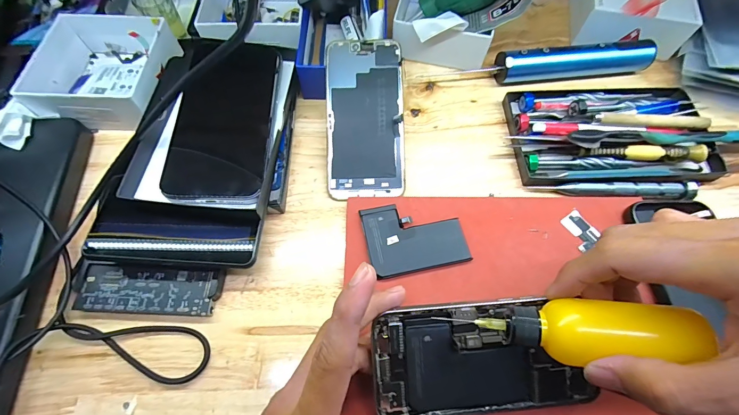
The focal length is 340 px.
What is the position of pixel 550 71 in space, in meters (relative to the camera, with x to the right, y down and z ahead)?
(0.185, -0.140, 0.351)

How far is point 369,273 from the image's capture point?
0.528ft

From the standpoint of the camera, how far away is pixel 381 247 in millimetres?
264

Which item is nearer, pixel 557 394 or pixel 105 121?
pixel 557 394

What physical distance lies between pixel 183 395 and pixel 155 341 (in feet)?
0.147

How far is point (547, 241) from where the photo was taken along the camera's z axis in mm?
274

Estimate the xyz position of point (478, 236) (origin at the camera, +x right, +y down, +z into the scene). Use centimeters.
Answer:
(8.8, 2.3, 27.5)

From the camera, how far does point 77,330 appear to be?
249mm

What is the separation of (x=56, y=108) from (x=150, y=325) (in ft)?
0.710

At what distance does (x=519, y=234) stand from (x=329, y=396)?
0.648ft

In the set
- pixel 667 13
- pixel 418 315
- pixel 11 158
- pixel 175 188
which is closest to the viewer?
pixel 418 315

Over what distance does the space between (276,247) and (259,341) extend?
7.2cm

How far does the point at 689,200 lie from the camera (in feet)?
0.936

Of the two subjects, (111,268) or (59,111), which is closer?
(111,268)

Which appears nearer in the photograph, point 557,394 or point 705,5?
point 557,394

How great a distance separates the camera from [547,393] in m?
0.218

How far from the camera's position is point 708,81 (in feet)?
1.075

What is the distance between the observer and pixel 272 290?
0.264 m

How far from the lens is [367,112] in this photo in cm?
30.2

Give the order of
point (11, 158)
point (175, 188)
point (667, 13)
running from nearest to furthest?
1. point (175, 188)
2. point (11, 158)
3. point (667, 13)

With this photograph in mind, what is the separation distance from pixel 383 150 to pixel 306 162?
0.236ft

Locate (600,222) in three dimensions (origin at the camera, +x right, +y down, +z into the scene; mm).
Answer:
(189, 12, 281)

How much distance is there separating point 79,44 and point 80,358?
0.307m
